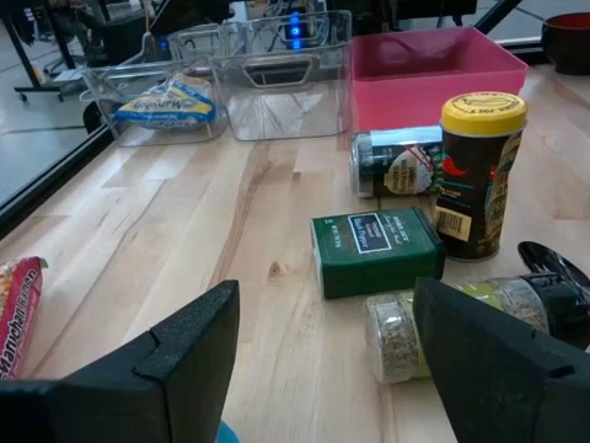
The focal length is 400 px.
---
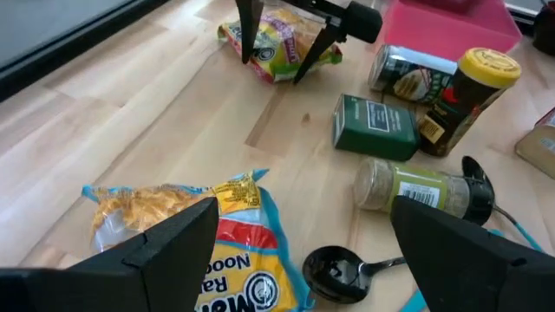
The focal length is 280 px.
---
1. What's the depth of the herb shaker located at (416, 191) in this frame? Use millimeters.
224 millimetres
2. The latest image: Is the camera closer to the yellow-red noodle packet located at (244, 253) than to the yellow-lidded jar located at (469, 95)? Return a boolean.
true
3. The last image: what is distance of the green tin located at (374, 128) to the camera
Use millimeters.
278 millimetres
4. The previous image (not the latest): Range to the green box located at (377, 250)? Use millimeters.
258 millimetres
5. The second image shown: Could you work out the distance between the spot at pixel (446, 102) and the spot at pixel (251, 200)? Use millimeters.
211 millimetres
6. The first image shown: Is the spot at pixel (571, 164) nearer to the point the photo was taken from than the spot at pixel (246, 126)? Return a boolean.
true
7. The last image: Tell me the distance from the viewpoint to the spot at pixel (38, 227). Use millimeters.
202 millimetres
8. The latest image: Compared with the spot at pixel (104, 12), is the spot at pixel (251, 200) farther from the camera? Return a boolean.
false
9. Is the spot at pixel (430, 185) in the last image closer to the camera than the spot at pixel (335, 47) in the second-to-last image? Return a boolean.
true
